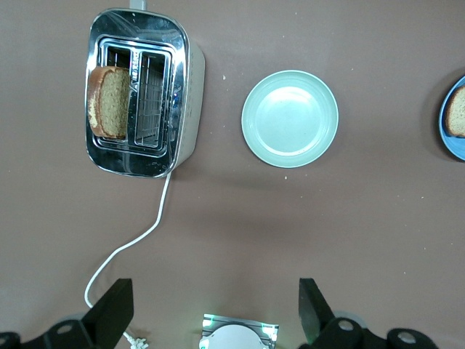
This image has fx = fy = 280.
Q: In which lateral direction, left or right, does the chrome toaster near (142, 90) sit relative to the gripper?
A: left
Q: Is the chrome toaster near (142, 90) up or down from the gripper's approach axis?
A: up
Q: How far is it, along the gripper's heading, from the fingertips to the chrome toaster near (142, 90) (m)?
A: approximately 0.285 m
